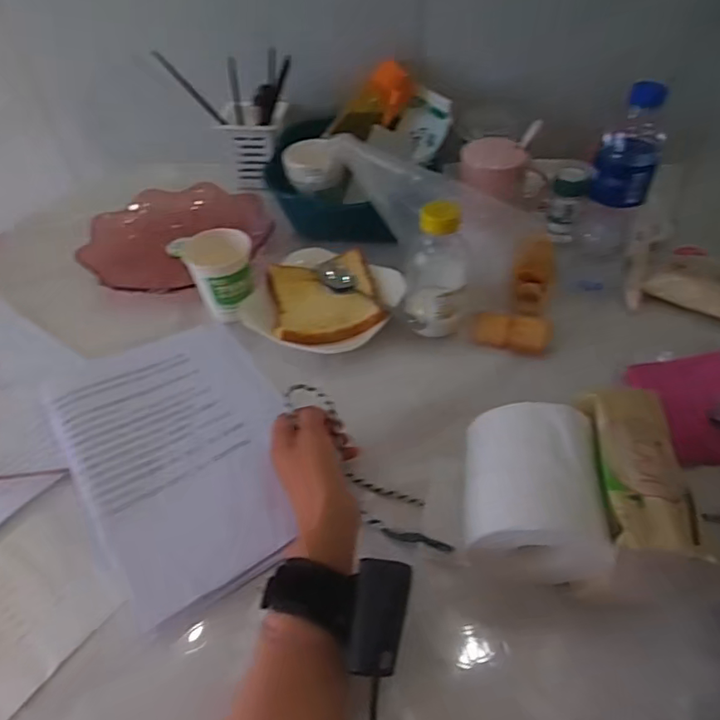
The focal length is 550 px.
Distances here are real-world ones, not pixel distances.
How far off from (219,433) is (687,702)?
426mm

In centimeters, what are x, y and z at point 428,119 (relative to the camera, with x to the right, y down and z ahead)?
(9.3, -32.8, 75.5)

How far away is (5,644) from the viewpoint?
404mm

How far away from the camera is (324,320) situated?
0.611m

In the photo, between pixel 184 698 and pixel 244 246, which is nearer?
pixel 184 698

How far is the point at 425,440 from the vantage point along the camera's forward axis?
544 millimetres

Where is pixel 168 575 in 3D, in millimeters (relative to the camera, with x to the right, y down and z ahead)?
(-150, 169, 429)

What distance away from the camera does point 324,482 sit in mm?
403

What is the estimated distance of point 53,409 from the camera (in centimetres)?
53.0

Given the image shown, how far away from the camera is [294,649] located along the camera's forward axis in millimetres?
349

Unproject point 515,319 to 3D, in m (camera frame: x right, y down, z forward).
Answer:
(0.174, -0.045, 0.612)

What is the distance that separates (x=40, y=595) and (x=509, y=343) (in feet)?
1.614

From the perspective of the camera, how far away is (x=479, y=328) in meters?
0.625

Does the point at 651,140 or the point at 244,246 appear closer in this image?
the point at 651,140

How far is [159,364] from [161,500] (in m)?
0.169

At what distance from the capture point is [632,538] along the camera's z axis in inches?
13.53

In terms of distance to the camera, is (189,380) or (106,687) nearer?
(106,687)

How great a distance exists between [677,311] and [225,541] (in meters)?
0.517

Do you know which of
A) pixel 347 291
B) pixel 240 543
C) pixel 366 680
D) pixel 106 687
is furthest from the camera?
pixel 347 291

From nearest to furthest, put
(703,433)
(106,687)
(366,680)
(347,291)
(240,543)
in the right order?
1. (366,680)
2. (106,687)
3. (240,543)
4. (703,433)
5. (347,291)

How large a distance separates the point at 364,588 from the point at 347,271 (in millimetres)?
381

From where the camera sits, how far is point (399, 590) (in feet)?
1.184

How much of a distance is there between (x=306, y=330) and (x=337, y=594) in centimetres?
30.4
